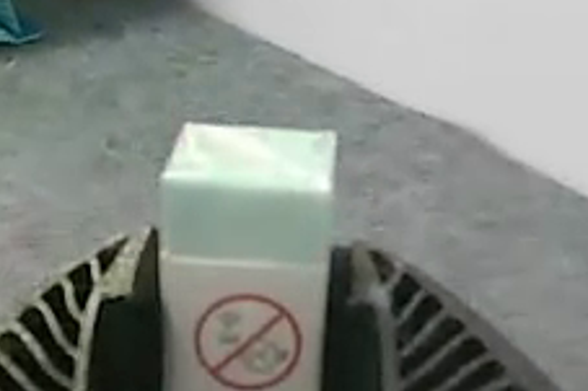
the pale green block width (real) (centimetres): 1.7
